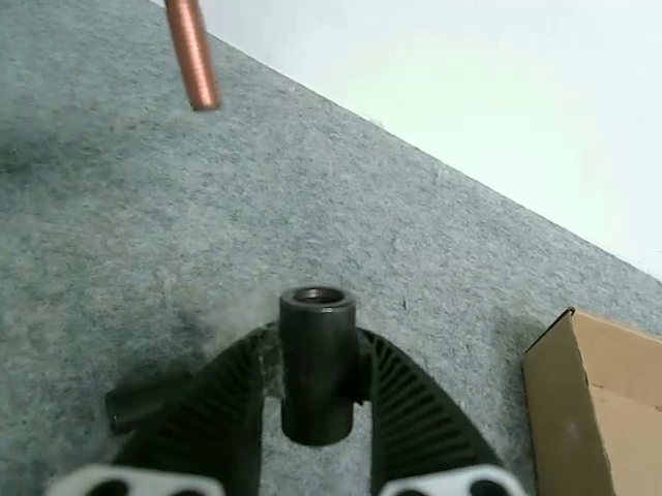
In terms of distance from the camera, does the upright black sleeve at (316, 362) exceed pixel (541, 436)? (yes/no) no
Ranking pixel (532, 386) and pixel (565, 176) by distance from the camera, which comes out farther? Answer in a sentence. Pixel (565, 176), it's more distant.
Let me know the depth of pixel (132, 153). A rough figure will do. Tell me briefly. About 32 cm.
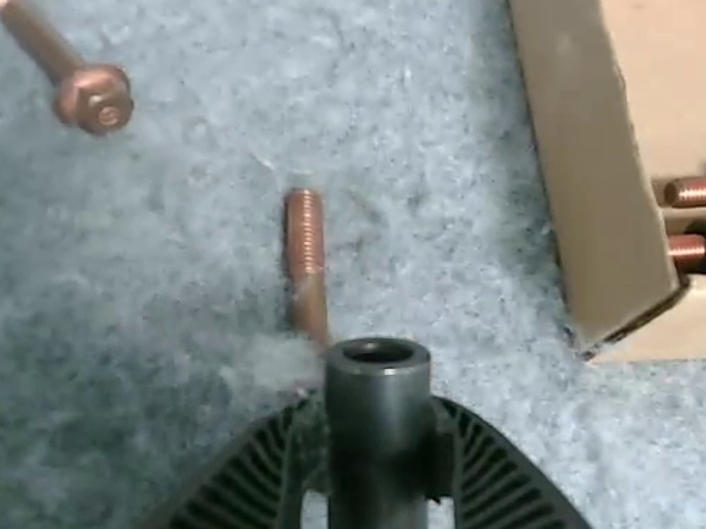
In terms of distance from the camera, does the cardboard box at (569, 157) exceed the black sleeve at (375, 438)? (yes/no) yes
Ranking pixel (408, 463) and pixel (375, 116) by distance from the camera, which comes out farther? Answer in a sentence. Pixel (375, 116), it's more distant.
Let me know the depth of pixel (552, 160). A rough figure will do. Tell me briefly. About 19 cm.
